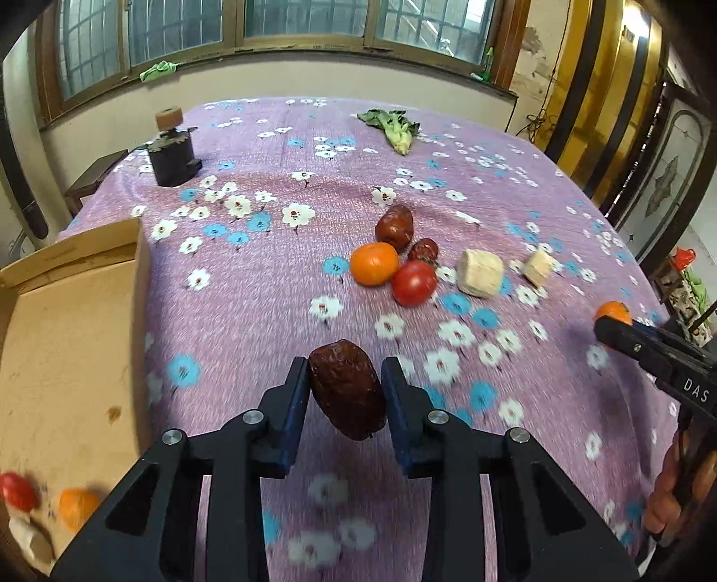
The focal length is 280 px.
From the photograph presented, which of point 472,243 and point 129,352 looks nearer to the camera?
point 129,352

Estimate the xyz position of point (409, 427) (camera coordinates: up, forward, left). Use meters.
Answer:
(-0.041, 0.076, -0.020)

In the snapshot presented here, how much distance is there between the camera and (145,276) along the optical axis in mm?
164

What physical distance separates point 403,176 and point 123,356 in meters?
0.33

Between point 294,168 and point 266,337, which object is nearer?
point 266,337

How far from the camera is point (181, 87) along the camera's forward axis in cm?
84.2

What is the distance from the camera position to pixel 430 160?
13.79 inches

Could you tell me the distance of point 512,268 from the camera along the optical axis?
0.754ft

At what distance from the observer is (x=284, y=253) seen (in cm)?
21.1

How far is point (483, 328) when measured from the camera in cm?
18.4

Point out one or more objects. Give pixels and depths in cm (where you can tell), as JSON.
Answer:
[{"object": "cardboard box", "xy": [67, 336]}, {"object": "tomato", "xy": [16, 490]}, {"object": "purple flowered cloth", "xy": [251, 314], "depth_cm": 17.5}, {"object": "orange", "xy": [76, 508]}, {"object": "wrinkled dark red date", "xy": [347, 390], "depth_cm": 10.6}, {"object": "green leafy vegetable", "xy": [395, 128], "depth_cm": 36.9}]

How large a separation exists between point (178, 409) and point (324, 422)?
0.281ft

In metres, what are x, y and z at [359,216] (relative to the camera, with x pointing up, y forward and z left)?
(0.069, 0.239, -0.013)

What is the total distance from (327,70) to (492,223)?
1127 millimetres

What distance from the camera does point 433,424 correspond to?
0.07 m

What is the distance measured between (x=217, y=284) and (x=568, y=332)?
297 millimetres

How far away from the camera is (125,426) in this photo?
111 millimetres
